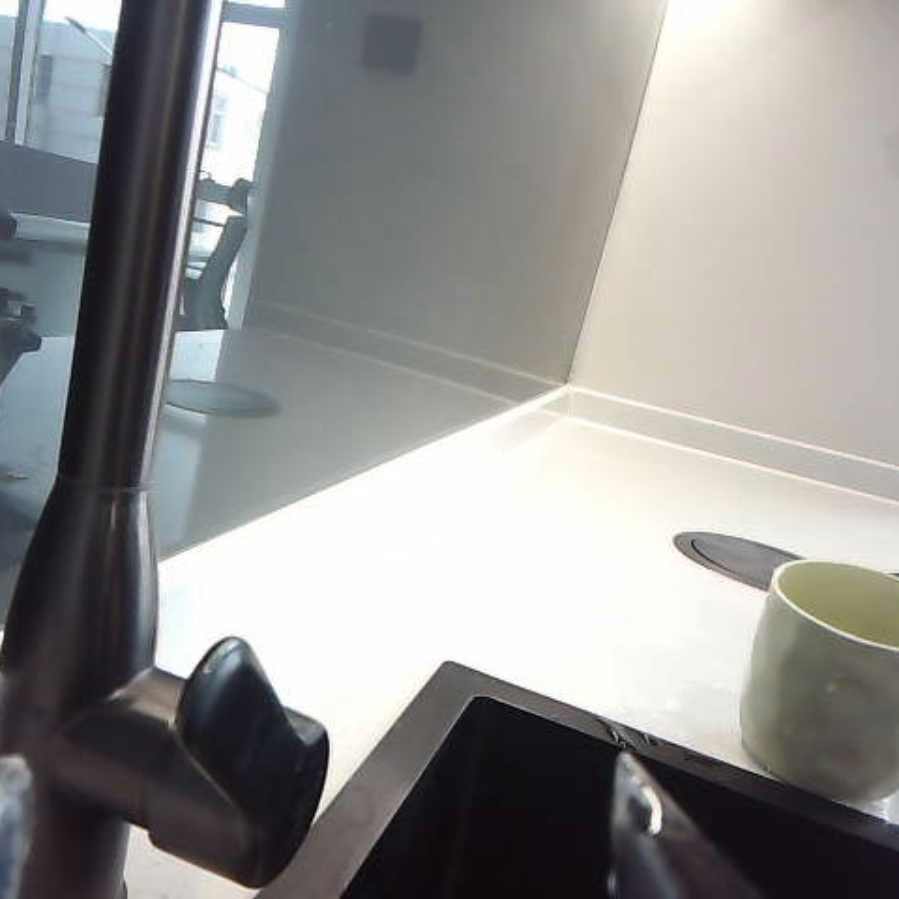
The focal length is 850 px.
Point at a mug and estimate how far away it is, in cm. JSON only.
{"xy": [849, 680], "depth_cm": 41.2}
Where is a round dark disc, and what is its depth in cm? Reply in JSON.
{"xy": [738, 555], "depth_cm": 79.5}
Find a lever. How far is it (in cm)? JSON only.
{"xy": [235, 759], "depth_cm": 17.4}
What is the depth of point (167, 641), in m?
0.418
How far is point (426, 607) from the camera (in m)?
0.538
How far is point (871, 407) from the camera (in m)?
1.211
